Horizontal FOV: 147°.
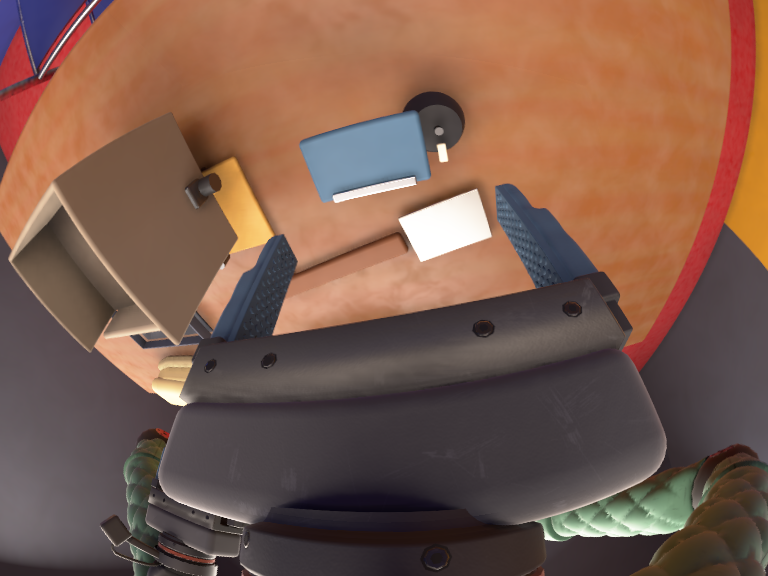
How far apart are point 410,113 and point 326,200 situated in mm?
79

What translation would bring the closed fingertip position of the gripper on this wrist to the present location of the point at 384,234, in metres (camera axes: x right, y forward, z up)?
(-0.002, 0.147, 0.021)

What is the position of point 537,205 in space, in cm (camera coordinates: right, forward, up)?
(15.4, 26.5, 8.3)

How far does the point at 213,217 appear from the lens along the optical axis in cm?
21.2

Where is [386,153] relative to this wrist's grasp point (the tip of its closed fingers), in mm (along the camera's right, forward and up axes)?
(-1, 18, 48)

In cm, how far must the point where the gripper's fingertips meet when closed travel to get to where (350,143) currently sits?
6.0

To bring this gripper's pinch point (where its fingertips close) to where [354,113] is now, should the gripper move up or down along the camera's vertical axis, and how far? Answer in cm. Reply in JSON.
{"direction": "up", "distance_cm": 10.9}

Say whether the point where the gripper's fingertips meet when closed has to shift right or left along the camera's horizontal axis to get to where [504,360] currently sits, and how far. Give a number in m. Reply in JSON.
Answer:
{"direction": "right", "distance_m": 0.020}

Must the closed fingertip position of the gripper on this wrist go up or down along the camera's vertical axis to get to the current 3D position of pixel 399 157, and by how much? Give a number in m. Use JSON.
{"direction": "up", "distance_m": 0.046}

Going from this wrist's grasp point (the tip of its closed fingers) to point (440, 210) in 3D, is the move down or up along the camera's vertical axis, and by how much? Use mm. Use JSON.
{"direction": "up", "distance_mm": 39}

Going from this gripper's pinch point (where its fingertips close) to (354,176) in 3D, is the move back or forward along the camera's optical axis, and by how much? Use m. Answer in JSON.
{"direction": "forward", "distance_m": 0.029}

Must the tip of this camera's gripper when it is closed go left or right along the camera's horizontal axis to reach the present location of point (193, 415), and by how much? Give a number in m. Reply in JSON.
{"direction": "left", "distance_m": 0.050}

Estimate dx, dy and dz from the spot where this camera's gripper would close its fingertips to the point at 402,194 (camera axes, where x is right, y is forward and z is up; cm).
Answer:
(1.4, 11.6, 5.3)

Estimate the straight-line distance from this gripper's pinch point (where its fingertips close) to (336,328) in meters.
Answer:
0.090

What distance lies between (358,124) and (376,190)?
4.4 cm

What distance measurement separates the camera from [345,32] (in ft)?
0.541

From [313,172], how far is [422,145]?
70 millimetres

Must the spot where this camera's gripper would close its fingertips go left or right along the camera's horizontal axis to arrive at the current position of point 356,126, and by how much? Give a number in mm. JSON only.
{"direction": "left", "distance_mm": 19}

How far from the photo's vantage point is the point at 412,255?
1.031 feet

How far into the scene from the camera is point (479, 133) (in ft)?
0.724
